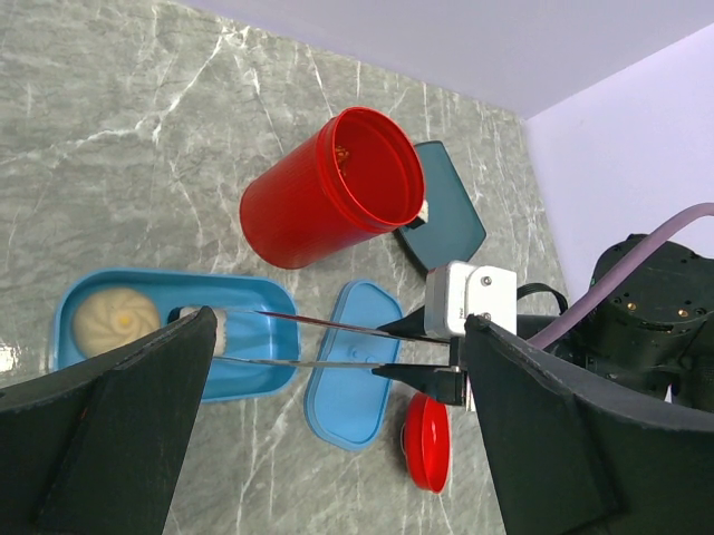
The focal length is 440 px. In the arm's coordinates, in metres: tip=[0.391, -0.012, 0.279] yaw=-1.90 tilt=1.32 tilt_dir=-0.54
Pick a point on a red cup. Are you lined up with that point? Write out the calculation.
Red cup: at (316, 205)
Spot straight below the gripper: (135, 384)
Offset right in the image ≈ 0.084 m
Offset up in the image ≈ 0.140 m
Image right, in the arm's axes = (cos(yaw), sin(yaw)) = (cos(-1.90), sin(-1.90)) = (-0.323, -0.946)
Image up, in the arm's axes = (-sin(yaw), cos(yaw)) = (0.946, -0.323)
Move = offset right × image right + offset up × image up = 0.084 × (-0.323, -0.946) + 0.140 × (0.946, -0.323) = (0.105, -0.125) m
Target = tip + move = (0.391, -0.012) + (0.105, -0.125) = (0.496, -0.137) m
Length of the move = √(0.105² + (-0.125)²) = 0.163 m
Lined up (within 0.02 m)? 0.163 ≥ 0.02, so no
